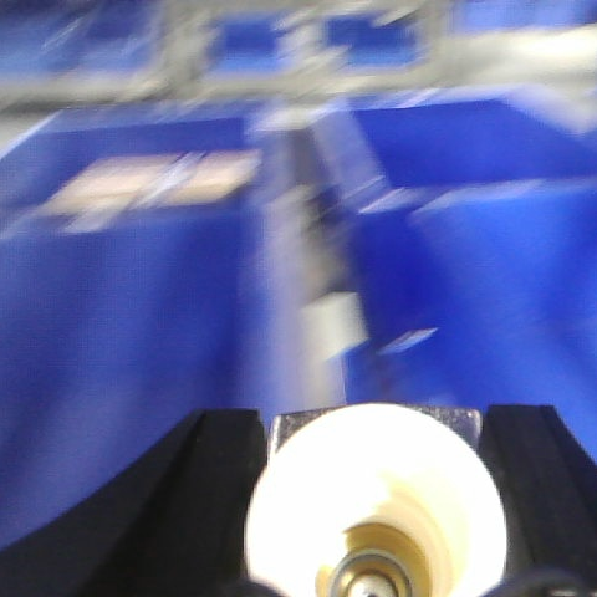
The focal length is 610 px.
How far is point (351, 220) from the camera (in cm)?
58.6
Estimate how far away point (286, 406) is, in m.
0.351
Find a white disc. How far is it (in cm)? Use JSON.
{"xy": [379, 465], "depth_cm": 11.4}
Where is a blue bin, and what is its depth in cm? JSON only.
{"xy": [124, 326], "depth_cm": 55.1}
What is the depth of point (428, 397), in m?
0.542
